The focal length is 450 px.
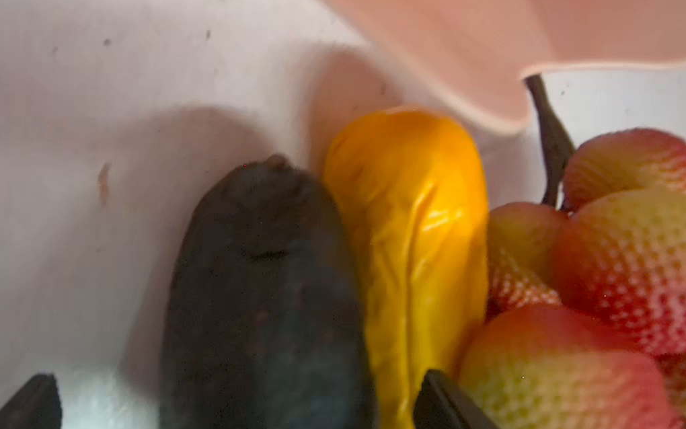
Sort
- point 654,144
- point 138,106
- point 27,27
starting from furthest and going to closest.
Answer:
point 654,144 > point 138,106 > point 27,27

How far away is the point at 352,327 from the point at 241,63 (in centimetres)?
6.8

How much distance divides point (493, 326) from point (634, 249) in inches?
1.44

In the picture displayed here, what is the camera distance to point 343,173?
0.122 m

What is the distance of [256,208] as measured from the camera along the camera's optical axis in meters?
0.106

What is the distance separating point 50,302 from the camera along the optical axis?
0.315ft

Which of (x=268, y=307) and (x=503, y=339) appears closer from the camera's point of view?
(x=268, y=307)

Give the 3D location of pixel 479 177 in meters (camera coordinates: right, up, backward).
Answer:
(0.033, 0.010, -0.129)

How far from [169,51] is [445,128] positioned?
73 millimetres

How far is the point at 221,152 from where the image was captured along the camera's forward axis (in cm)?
11.9

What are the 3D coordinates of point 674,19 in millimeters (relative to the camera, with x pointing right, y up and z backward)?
(85, 50, -141)

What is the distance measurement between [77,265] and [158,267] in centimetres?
2.1

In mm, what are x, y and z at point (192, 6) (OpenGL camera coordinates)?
(-38, 49, -104)

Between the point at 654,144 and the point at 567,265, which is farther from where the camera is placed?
the point at 654,144

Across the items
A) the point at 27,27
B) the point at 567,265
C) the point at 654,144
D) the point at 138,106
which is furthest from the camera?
the point at 654,144

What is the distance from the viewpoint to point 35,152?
0.284ft

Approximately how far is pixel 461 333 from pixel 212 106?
0.082 m

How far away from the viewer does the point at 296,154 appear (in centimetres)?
13.7

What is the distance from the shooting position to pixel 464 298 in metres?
0.126

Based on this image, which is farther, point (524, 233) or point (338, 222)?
point (524, 233)

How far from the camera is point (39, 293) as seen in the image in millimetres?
94

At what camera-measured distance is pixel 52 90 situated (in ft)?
0.283
